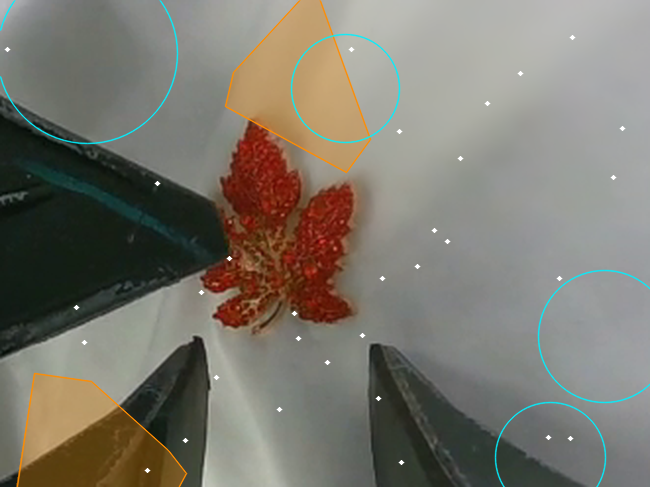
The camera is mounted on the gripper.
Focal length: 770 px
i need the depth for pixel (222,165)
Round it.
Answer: Roughly 7 in
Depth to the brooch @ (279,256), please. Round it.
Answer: Roughly 7 in
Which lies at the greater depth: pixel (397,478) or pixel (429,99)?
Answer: Pixel (429,99)
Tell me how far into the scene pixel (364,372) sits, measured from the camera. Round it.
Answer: Roughly 6 in
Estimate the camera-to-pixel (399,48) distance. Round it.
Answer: Roughly 6 in
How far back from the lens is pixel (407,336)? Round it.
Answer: Roughly 6 in
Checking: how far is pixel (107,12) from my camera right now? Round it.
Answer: Roughly 8 in
